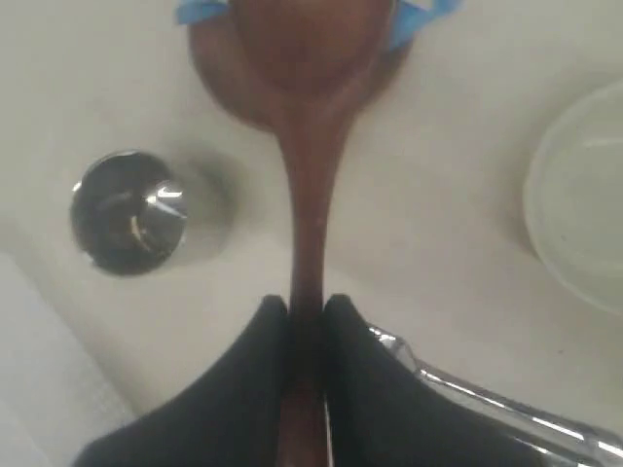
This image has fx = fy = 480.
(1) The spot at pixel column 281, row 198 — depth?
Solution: 33.0 cm
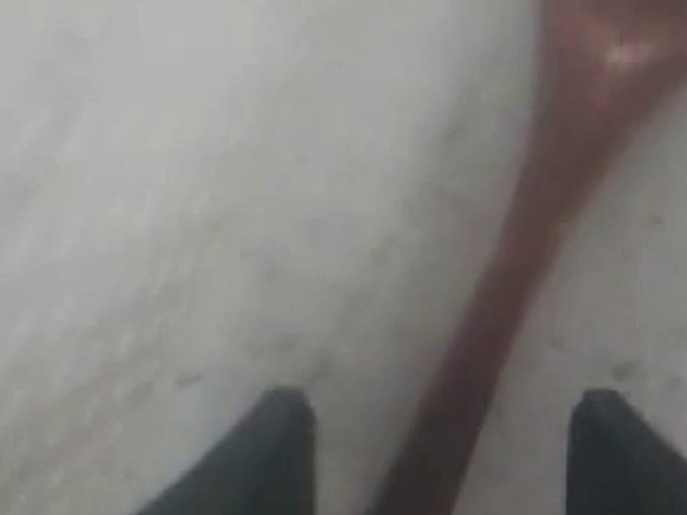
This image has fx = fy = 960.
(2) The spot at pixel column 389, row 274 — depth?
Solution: 15.0 cm
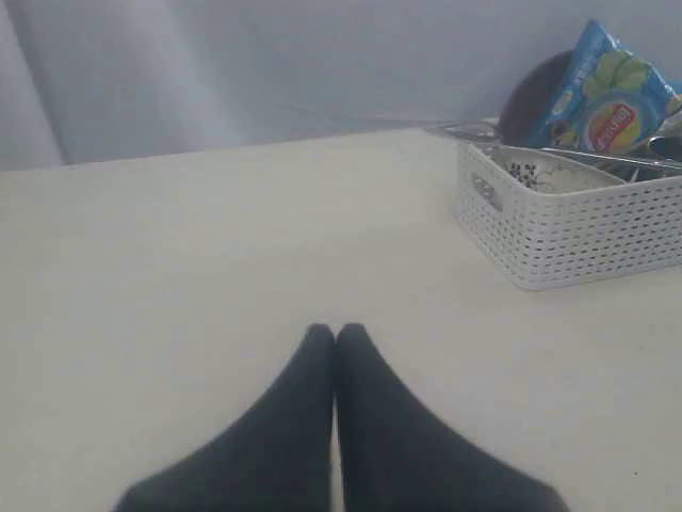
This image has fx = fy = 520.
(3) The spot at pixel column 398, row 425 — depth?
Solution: 7.4 cm
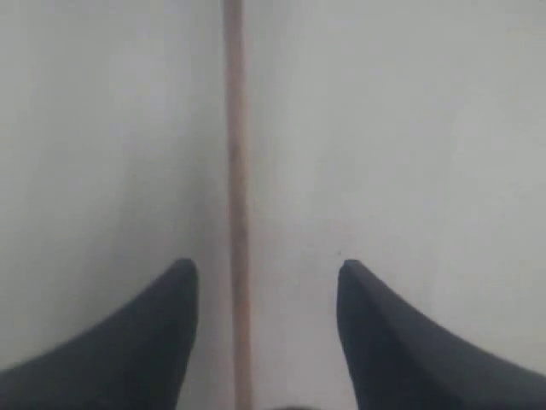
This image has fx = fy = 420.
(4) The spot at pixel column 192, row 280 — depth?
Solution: 10.8 cm
